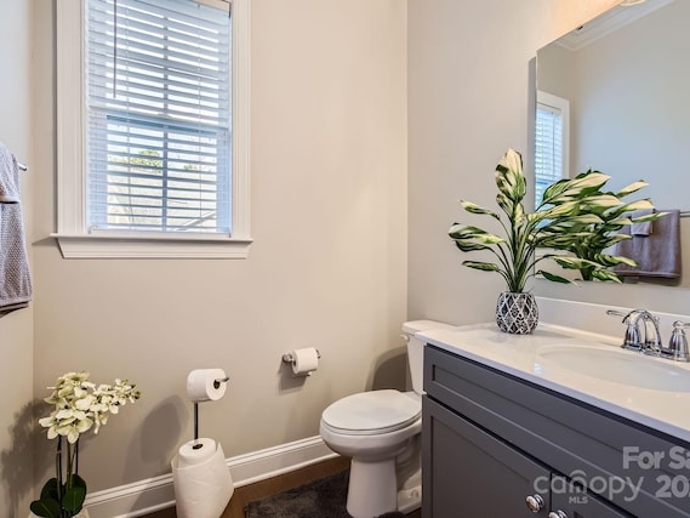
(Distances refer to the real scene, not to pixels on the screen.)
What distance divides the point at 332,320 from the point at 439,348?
923 mm

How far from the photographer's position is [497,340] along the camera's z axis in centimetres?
110

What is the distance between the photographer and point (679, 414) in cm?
58

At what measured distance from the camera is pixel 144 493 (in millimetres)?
1542

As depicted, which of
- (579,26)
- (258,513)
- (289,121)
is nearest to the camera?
(579,26)

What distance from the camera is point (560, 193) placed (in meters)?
1.06

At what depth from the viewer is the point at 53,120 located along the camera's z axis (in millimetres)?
1410

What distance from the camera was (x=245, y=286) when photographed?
173cm

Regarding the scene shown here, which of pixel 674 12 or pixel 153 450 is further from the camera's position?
pixel 153 450

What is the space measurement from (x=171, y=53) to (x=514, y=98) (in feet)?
5.24

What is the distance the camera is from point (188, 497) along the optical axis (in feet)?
4.50

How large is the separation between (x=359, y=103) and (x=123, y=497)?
227 cm

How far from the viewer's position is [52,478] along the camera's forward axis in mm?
1396

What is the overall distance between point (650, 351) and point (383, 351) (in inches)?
54.1

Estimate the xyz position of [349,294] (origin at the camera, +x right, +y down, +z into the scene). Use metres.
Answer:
(0.03, 0.21, 2.00)

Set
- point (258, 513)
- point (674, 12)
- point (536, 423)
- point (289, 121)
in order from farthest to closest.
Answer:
point (289, 121) > point (258, 513) > point (674, 12) > point (536, 423)

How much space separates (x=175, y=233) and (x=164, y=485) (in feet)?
3.77

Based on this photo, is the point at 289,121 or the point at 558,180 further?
the point at 289,121

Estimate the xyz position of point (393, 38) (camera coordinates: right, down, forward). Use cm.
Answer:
(31, -138, 210)

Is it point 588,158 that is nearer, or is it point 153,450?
point 588,158

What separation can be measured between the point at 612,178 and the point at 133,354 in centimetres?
203

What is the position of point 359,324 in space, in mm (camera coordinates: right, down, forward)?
(93, 395, 2035)

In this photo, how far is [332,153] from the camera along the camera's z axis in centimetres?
193
